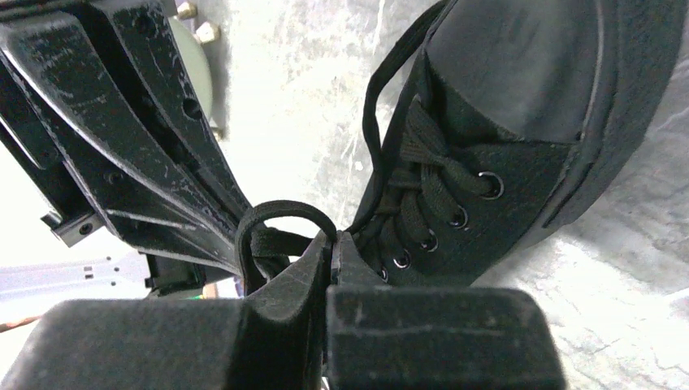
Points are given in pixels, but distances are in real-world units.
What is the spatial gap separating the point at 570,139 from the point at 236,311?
10.1 centimetres

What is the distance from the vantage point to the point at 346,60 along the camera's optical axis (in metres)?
0.240

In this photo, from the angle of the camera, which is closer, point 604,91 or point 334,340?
point 334,340

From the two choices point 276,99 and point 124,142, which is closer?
point 124,142

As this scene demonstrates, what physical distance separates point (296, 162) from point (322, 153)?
0.056 meters

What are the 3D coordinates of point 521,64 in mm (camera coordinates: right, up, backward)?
(49, 37, -100)

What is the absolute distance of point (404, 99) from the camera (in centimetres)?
15.1

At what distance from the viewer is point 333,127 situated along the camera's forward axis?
0.270 meters

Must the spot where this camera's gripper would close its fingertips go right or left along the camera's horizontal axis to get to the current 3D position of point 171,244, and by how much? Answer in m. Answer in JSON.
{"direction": "left", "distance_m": 0.080}

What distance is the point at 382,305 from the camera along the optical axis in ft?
0.112

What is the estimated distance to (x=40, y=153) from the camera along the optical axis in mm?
128

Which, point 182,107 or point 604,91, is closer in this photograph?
point 604,91

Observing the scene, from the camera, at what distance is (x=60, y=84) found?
112 millimetres

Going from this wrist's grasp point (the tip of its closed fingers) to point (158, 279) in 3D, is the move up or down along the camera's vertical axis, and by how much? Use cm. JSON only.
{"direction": "down", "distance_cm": 9.6}

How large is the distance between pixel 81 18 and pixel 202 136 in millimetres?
55

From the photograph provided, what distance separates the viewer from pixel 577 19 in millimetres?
88

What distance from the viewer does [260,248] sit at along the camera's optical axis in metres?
0.149

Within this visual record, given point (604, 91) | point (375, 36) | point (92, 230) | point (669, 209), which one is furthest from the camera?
point (375, 36)

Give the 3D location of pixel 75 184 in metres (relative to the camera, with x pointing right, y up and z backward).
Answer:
(-0.125, 0.004, -0.158)

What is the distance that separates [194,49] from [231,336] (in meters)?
0.495

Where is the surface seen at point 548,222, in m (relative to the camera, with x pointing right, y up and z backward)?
(0.067, -0.010, -0.118)

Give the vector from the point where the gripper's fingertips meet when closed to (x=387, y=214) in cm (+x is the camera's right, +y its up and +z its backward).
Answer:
(2.1, 1.0, -0.1)

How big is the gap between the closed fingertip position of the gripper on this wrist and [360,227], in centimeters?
2.1

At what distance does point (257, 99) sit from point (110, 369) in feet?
1.295

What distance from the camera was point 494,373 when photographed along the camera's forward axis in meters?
0.030

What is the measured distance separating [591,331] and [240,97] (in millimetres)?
424

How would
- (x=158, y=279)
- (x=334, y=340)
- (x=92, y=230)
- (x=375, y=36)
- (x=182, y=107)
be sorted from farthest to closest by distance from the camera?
1. (x=158, y=279)
2. (x=375, y=36)
3. (x=92, y=230)
4. (x=182, y=107)
5. (x=334, y=340)
